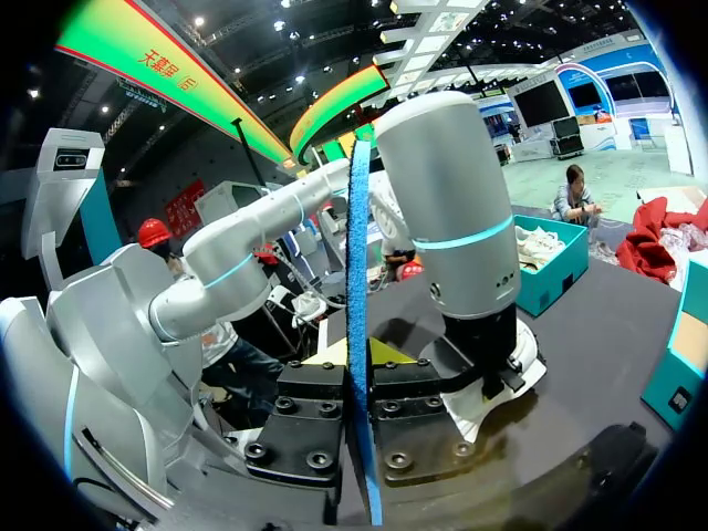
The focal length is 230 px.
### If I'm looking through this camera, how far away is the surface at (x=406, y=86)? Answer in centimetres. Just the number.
700

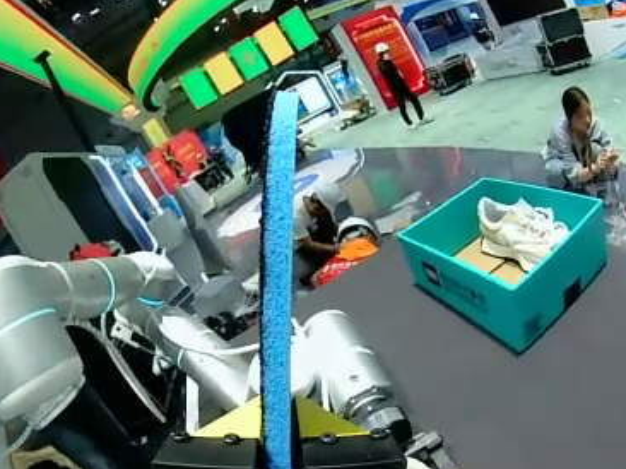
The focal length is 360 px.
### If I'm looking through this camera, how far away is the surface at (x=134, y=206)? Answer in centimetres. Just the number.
641

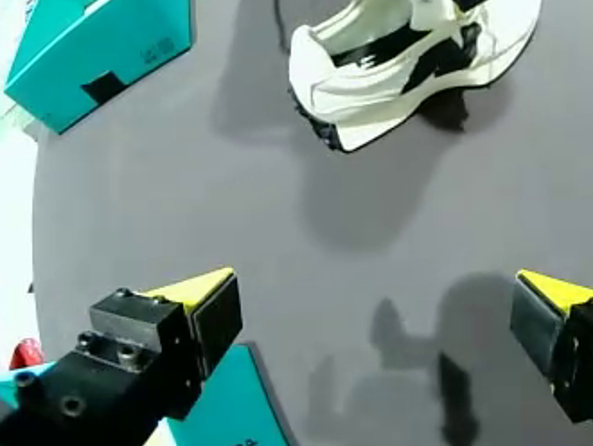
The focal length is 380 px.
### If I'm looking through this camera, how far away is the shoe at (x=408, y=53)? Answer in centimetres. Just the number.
28

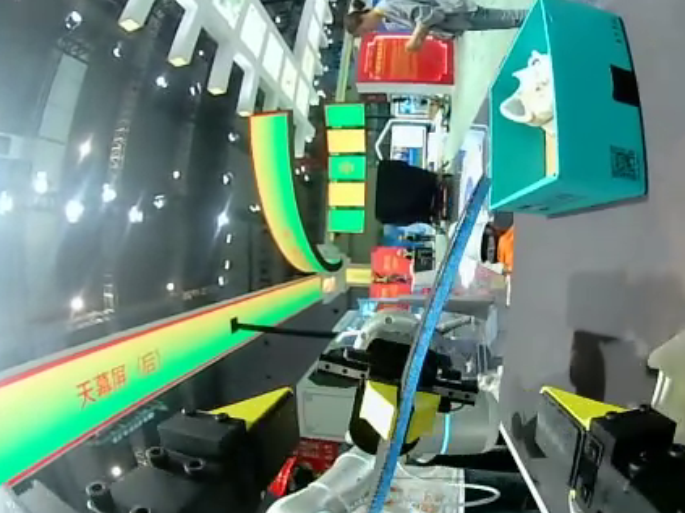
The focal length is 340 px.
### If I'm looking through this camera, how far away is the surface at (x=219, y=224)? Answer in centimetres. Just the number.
746

